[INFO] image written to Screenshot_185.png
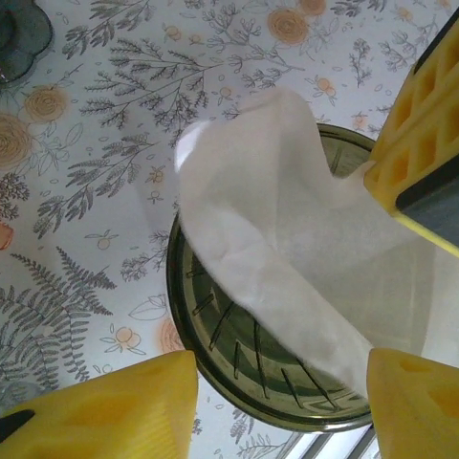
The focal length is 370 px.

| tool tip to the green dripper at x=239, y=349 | 4.1 centimetres |
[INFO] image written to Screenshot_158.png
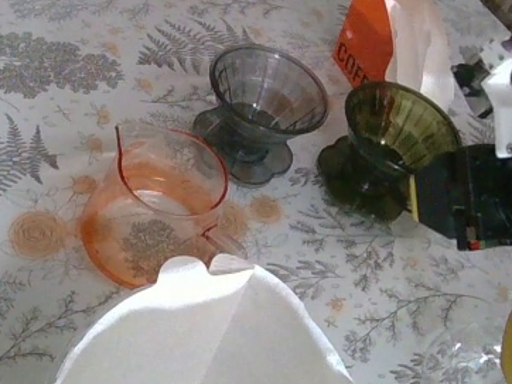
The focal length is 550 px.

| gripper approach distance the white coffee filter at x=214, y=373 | 8.5 centimetres |
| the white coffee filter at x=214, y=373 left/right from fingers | left by 0.4 centimetres |
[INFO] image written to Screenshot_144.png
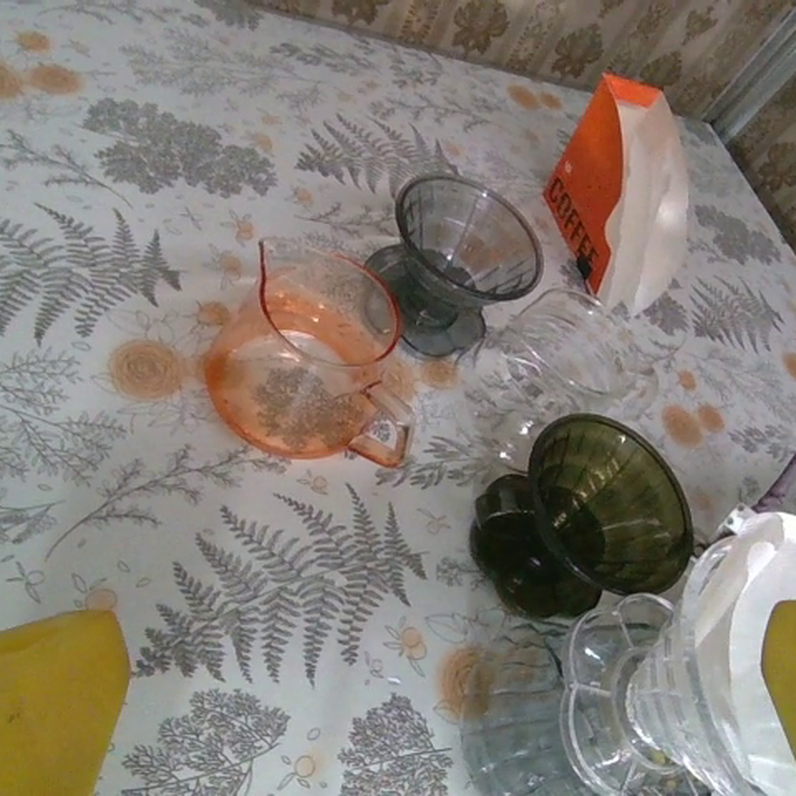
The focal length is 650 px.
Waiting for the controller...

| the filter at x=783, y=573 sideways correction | right by 11.9 centimetres |
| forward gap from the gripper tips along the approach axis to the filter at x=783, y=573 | 10.4 centimetres |
